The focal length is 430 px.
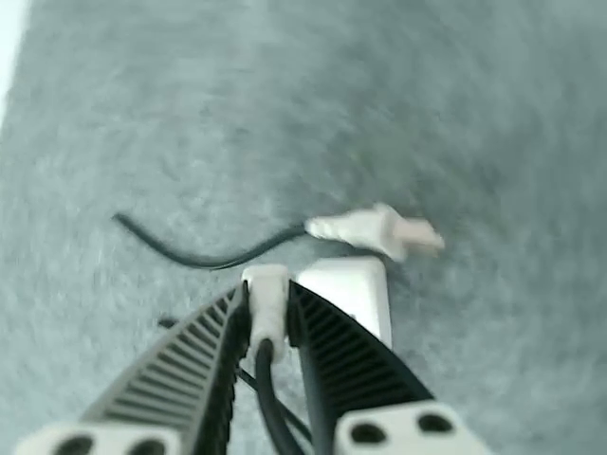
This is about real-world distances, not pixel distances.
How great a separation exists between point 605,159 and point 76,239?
0.263 meters

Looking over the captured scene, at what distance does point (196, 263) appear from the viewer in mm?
218

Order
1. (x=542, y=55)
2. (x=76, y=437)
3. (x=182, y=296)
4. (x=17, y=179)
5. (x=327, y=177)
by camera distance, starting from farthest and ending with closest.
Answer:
1. (x=17, y=179)
2. (x=182, y=296)
3. (x=327, y=177)
4. (x=542, y=55)
5. (x=76, y=437)

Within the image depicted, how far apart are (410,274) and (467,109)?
2.60 inches

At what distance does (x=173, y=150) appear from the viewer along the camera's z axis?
0.221 m

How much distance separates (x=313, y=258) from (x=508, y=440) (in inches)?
4.02

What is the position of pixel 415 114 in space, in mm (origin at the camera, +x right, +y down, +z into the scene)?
(44, -45, 167)

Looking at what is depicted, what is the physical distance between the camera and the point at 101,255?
0.814 ft

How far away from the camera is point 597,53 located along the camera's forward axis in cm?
14.0

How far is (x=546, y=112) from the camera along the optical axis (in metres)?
0.148

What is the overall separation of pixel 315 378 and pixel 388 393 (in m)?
0.016

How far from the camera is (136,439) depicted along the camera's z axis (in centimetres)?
7.2

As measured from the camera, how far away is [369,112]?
17.5cm

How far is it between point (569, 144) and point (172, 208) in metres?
0.177

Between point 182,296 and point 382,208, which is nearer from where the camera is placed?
point 382,208

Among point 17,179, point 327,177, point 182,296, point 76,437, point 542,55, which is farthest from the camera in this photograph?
point 17,179

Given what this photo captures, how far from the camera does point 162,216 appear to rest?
227mm

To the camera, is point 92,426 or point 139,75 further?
point 139,75

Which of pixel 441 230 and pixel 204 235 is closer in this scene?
pixel 441 230

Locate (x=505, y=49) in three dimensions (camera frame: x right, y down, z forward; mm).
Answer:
(71, -63, 152)

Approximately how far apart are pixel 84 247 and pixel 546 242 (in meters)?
0.237

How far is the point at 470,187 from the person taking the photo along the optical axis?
6.31 inches

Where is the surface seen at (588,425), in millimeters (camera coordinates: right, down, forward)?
(100, 69, 149)
